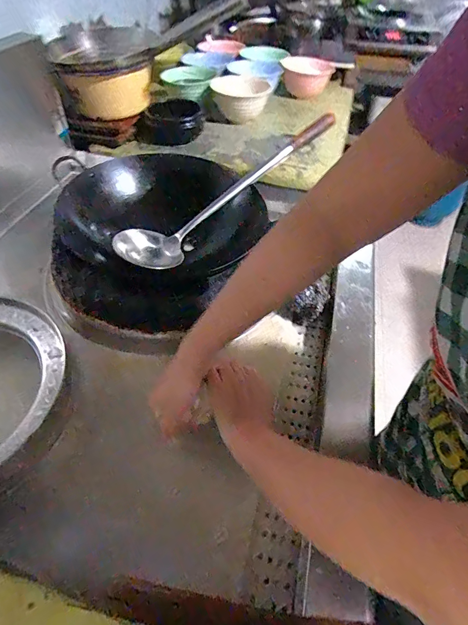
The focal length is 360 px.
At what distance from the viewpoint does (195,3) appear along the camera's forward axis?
1.417 meters

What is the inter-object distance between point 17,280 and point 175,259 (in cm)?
32.4

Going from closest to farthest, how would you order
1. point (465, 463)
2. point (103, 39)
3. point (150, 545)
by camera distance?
point (465, 463) < point (150, 545) < point (103, 39)

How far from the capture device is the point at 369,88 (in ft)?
4.933

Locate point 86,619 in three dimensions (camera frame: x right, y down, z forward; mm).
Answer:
(-109, 227, 267)

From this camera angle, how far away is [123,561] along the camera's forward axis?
1.269 ft

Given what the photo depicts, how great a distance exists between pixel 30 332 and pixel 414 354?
4.508 feet

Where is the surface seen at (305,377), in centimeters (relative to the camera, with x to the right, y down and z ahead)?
(10.9, 9.9, 55.2)

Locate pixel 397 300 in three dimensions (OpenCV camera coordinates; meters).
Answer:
(0.699, -0.053, 1.543)

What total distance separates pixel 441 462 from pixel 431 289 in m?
1.347

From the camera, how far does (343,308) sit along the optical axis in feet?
1.918

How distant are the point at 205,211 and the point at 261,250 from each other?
31.0 centimetres

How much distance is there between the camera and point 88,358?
53.2 cm

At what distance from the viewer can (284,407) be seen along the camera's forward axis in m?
0.516

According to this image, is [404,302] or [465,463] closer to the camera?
[465,463]

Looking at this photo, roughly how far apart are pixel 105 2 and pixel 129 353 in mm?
1057

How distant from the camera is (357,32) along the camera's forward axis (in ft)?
4.129

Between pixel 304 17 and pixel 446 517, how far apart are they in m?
1.875

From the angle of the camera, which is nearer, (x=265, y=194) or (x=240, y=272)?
(x=240, y=272)

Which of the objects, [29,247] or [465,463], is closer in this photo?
[465,463]

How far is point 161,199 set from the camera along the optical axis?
26.54 inches

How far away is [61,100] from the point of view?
0.759 m

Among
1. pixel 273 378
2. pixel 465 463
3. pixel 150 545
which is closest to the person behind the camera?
pixel 465 463
